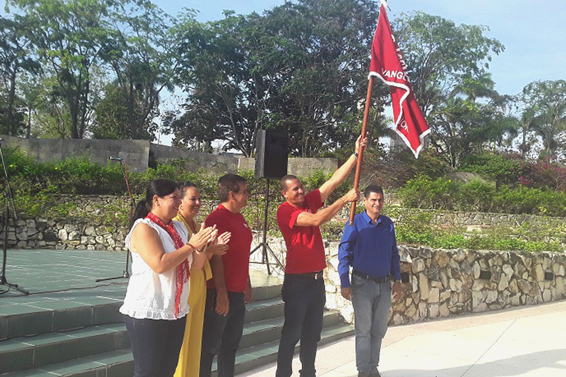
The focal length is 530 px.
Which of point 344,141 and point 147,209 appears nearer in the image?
point 147,209

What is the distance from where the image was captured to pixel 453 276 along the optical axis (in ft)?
25.6

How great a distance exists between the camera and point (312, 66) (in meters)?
26.0

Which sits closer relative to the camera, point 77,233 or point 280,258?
point 280,258

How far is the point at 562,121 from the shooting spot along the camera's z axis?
1287 inches

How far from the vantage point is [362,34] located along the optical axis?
2708cm

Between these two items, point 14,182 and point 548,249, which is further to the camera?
point 14,182

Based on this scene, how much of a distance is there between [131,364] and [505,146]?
29.6 metres

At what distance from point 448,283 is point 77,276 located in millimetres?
5084

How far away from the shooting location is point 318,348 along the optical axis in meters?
5.80

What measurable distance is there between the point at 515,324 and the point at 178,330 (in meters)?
5.74

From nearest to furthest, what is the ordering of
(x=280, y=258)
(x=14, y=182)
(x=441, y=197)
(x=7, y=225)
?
1. (x=7, y=225)
2. (x=280, y=258)
3. (x=14, y=182)
4. (x=441, y=197)

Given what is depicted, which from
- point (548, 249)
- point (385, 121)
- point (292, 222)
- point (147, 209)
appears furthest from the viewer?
point (385, 121)

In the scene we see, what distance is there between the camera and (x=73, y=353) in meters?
4.01

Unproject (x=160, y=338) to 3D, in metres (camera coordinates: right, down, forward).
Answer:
(-0.64, 0.78, 2.78)

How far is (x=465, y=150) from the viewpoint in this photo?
1062 inches

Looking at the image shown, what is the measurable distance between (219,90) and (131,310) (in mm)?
24473

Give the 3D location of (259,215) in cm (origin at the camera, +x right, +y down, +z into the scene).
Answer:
(-47, 55, 1077)

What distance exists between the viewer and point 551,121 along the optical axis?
32656mm

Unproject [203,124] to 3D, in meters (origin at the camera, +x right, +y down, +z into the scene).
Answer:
(-4.13, -3.32, 27.75)

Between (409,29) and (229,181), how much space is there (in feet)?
79.0

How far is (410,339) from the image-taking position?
6199mm

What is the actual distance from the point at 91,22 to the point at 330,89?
37.3 ft
